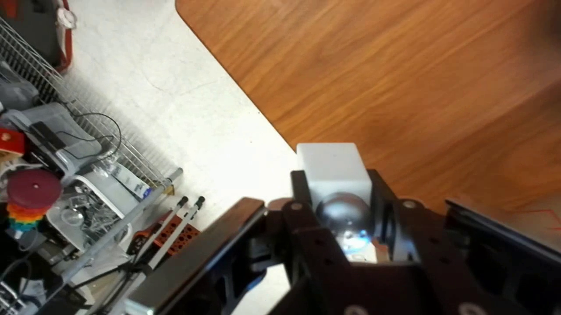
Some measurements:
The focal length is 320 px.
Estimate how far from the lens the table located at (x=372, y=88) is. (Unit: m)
0.28 meters
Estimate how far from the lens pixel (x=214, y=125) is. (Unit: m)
1.14 meters
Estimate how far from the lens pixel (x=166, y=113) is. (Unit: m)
1.18 meters
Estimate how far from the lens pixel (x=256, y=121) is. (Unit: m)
1.09 meters
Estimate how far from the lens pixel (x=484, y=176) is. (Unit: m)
0.29 meters
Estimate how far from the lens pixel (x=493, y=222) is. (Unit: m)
0.11 meters
